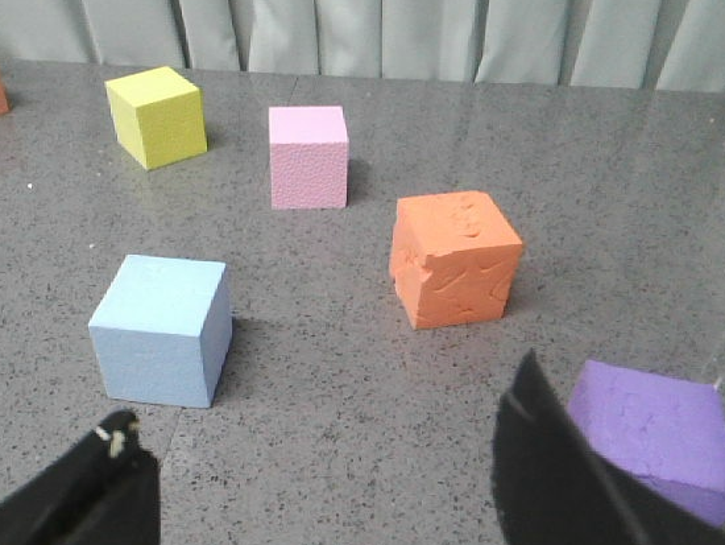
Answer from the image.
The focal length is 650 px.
Input: How far am I from the purple cube near (658,426), measured at the fingertips, in mm? Format: JSON
Output: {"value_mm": 228}
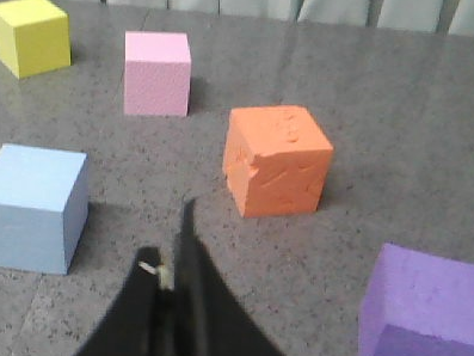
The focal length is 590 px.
Input: How far am I from the purple cube near (431,330), measured at the fingertips, in mm? Format: JSON
Output: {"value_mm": 233}
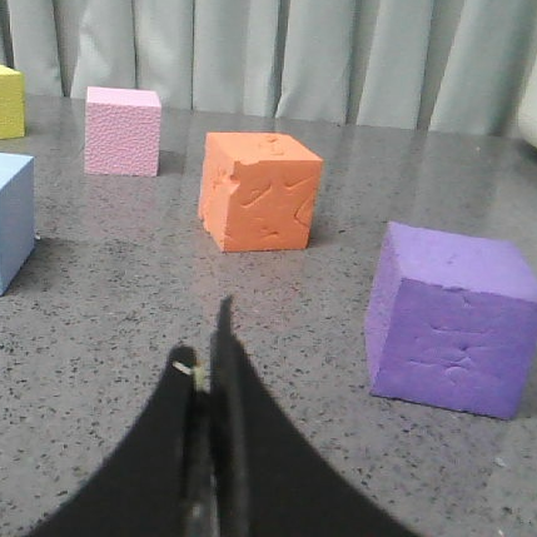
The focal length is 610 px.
Input: How far am I from the purple cube near (457,311), measured at the fingertips, in mm? Format: JSON
Output: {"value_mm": 168}
